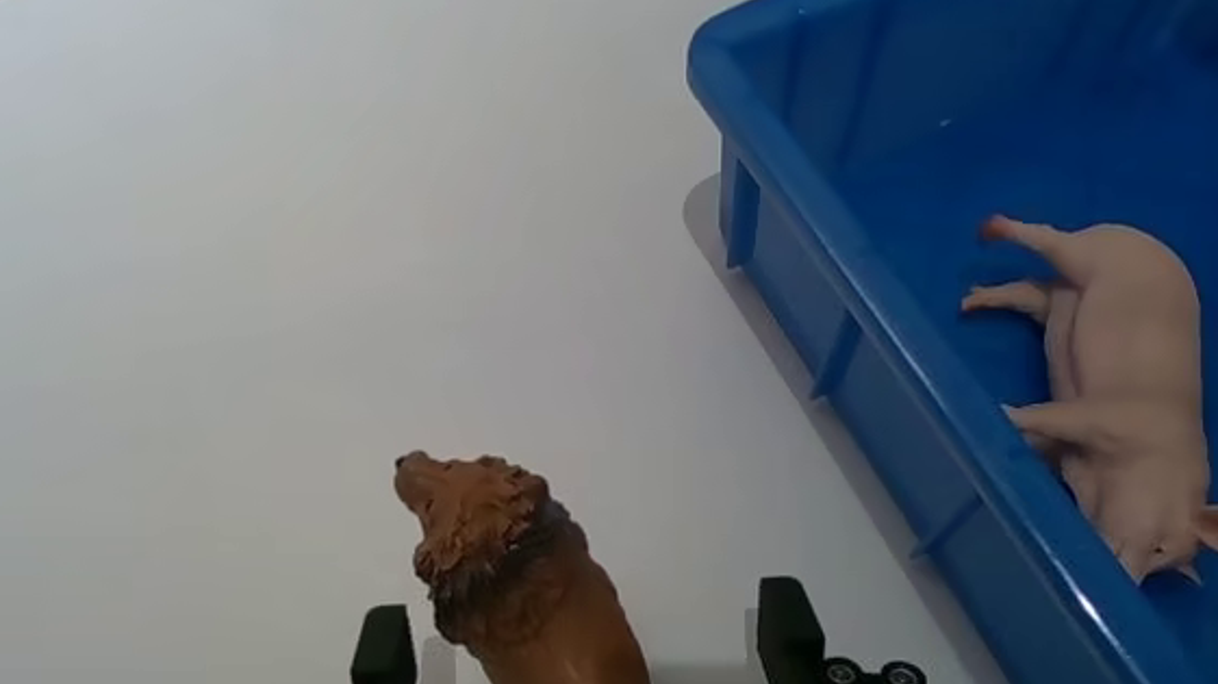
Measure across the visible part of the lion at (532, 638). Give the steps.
Real span ~ 2.9 cm
Opposite edges: (482, 668), (616, 590)
Apparent span = sqrt((616 - 482)**2 + (668 - 590)**2) = 155 px
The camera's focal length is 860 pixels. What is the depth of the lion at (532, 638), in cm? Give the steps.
Distance = focal length * real span / apparent span = 860 * 2.9 / 155 = 16.1 cm
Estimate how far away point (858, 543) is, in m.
0.210
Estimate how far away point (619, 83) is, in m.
0.289
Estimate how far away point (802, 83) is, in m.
0.214
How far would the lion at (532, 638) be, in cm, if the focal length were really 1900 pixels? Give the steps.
Distance = focal length * real span / apparent span = 1900 * 2.9 / 155 = 35.5 cm
